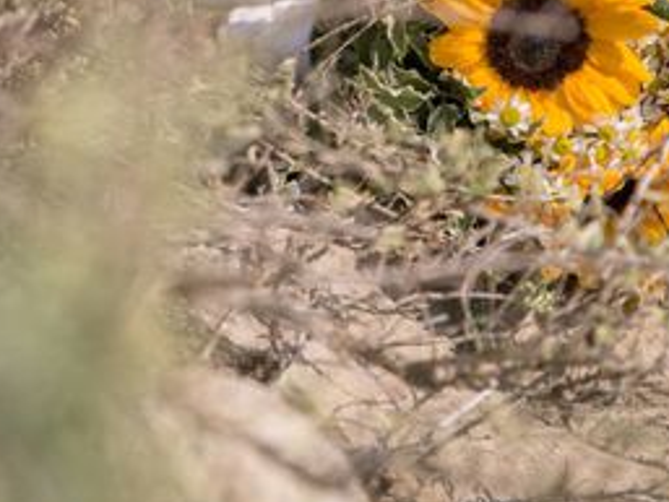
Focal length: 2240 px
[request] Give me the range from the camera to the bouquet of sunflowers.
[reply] The bouquet of sunflowers sits about 1124 mm away.
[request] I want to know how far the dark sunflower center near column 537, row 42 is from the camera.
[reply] It's about 1138 mm away.
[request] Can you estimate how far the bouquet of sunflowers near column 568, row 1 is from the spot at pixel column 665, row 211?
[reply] About 115 mm.
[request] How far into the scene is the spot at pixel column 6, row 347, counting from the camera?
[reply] Its depth is about 819 mm.
